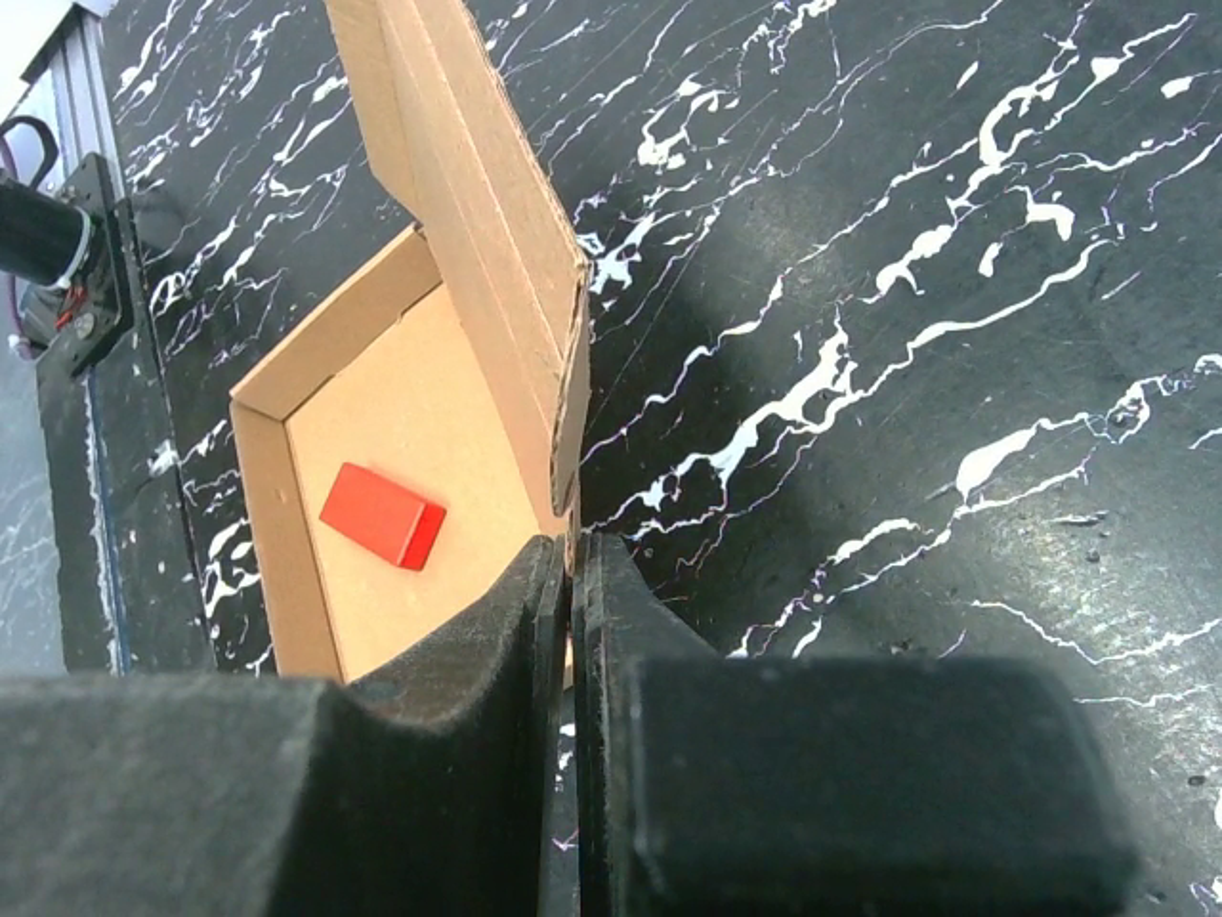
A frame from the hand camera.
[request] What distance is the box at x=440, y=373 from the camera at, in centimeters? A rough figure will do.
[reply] It's roughly 34 cm from the lens.
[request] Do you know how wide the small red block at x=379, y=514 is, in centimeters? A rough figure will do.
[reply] Best guess: 3 cm.
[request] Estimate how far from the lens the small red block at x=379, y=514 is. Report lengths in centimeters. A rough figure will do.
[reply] 32 cm.
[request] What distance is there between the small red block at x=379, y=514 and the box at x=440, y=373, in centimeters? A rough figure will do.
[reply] Around 7 cm.
